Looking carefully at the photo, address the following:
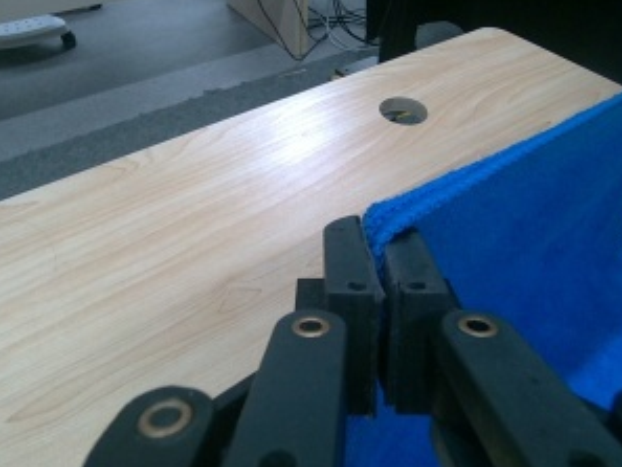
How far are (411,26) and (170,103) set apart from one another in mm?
832

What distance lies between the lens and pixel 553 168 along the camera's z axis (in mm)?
158

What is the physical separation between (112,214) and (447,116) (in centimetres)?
32.5

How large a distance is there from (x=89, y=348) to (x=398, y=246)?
246 millimetres

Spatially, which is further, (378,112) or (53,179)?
(53,179)

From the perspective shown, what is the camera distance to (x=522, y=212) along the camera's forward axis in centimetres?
15.9

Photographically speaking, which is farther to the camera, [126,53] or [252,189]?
[126,53]

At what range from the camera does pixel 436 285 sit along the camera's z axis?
78mm

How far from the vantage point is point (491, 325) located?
0.069 metres

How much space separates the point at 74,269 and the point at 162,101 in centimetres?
128.3

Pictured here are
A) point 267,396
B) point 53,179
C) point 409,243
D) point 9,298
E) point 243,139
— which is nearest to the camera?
point 267,396

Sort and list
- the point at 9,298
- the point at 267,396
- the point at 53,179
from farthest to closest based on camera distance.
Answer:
1. the point at 53,179
2. the point at 9,298
3. the point at 267,396

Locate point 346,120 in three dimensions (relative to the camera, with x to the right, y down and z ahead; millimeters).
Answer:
(35, -111, 444)

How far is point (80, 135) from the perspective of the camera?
1.349m

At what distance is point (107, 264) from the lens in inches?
12.60

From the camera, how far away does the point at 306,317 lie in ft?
0.243

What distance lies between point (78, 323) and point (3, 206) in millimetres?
136

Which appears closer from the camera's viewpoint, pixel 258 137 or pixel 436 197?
pixel 436 197

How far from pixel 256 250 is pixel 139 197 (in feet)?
0.363

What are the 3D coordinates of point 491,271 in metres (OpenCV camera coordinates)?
(0.067, 0.014, 0.168)

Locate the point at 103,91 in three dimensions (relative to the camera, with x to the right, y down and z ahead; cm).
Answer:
(-68.5, -47.2, 150.7)

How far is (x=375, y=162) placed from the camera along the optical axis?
1.323 ft

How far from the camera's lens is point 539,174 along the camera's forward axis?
0.151m
